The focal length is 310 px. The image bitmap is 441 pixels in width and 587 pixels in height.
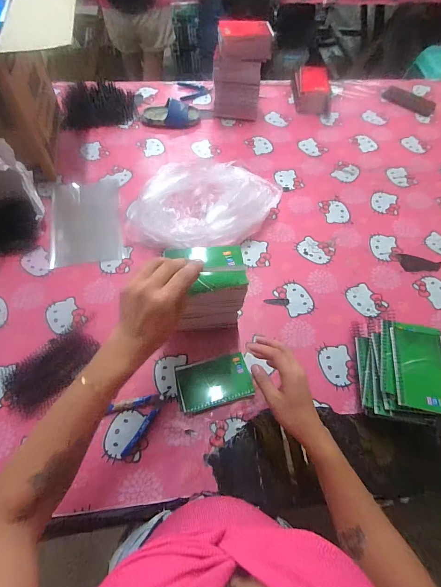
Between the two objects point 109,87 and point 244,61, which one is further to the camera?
point 109,87

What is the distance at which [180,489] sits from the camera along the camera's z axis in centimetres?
50.4

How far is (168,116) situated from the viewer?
0.942 metres

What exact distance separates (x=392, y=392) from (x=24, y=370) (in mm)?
652

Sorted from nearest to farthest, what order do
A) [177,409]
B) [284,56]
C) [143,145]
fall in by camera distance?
1. [177,409]
2. [143,145]
3. [284,56]

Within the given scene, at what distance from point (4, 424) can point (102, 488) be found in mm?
209

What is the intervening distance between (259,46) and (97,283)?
788 mm

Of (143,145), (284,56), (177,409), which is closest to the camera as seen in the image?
(177,409)

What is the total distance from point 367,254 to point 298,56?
1.788 meters

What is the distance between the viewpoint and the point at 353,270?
0.731 metres

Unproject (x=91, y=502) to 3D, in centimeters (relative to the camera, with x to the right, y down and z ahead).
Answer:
(-20.5, 33.1, 48.7)

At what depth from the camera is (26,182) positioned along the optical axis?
685mm

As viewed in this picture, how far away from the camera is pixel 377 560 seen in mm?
376

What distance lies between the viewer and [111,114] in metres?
0.955

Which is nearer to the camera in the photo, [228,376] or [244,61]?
[228,376]

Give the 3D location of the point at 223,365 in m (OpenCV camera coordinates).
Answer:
(0.004, 0.136, 0.589)

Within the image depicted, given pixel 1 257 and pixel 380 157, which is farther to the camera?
pixel 380 157

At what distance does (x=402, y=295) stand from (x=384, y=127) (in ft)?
2.139

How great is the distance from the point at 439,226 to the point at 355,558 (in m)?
0.772

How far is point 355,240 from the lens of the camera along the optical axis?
2.545 feet

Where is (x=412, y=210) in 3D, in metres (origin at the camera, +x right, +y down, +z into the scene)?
(0.506, -0.221, 0.840)

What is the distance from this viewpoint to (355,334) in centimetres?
61.7

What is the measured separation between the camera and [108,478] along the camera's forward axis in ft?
1.659
